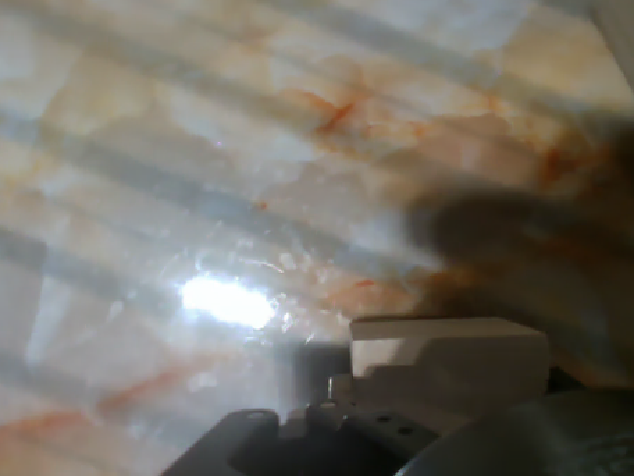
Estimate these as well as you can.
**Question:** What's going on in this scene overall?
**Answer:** A close-up view looks onto a shiny, marble-patterned surface in white, cream and orange tones. A dark gripper reaches in from the bottom edge, with a pale block right by it. Light glares off the surface, and dark shadows and soft stripes fall across it.

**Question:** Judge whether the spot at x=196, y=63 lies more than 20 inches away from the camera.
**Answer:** Nope

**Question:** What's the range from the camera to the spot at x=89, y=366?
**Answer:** Around 10.1 inches

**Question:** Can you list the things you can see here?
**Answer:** I can see a pale block, a dark gripper, and a glossy marbled surface with a bright reflection and shadows on it.

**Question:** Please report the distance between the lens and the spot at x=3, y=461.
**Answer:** Around 10.0 inches

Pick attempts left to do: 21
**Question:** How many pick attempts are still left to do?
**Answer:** 21 pick attempts

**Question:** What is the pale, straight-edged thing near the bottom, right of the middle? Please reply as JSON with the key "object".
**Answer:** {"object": "block"}

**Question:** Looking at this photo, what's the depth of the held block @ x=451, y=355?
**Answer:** Around 6.9 inches

